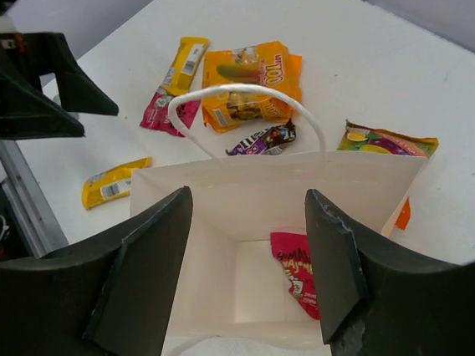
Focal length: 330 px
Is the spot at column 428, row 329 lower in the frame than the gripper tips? Yes
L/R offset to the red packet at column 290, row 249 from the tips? Right 1.6 in
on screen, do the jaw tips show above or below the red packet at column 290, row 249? Above
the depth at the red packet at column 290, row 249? 16.1 in
